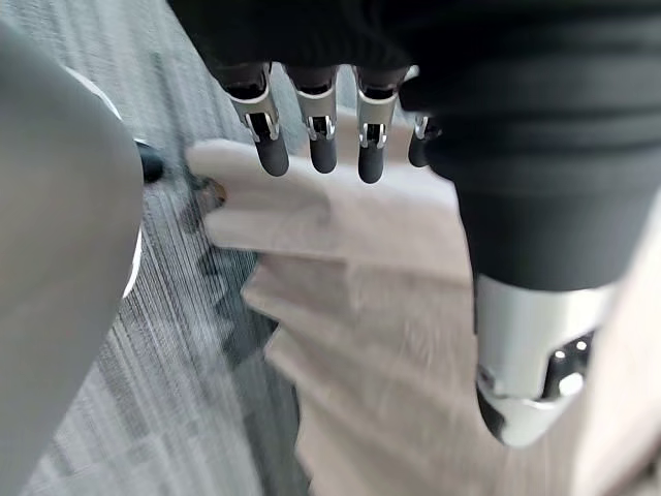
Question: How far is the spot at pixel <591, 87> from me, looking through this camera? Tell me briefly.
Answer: 5 centimeters.

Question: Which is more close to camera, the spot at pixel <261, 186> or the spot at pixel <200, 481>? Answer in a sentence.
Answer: The spot at pixel <261, 186> is the nearer one.

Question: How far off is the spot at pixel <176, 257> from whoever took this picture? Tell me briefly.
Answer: Depth: 62 centimeters.

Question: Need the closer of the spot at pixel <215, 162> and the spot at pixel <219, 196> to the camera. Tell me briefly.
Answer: The spot at pixel <215, 162>, it seems.

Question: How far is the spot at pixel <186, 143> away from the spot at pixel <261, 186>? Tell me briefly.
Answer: Estimated: 21 centimeters.

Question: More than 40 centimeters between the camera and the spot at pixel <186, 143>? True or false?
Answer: True

